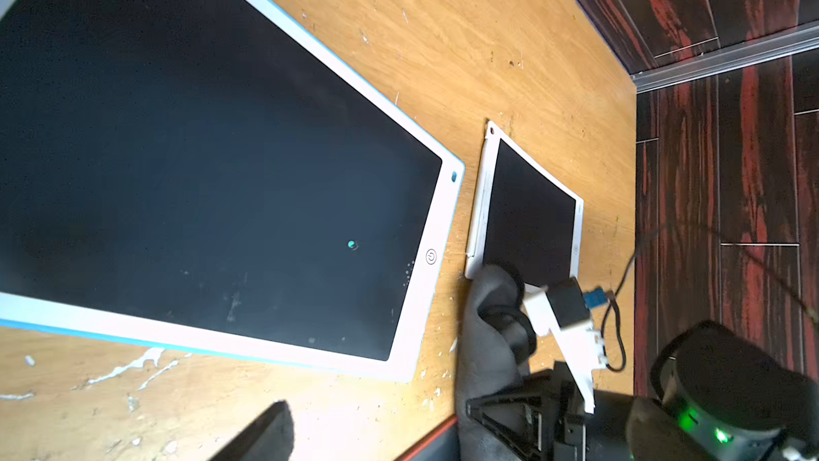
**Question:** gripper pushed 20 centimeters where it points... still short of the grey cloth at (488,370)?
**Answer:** No

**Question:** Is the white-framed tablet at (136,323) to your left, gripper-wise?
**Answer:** Yes

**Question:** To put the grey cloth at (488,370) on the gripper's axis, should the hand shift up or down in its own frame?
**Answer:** Down

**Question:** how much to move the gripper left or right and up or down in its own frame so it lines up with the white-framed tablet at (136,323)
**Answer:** 15.2 centimeters left, 2.6 centimeters down

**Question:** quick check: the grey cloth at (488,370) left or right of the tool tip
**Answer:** Right

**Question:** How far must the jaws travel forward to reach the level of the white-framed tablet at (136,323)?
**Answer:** 6.3 centimeters

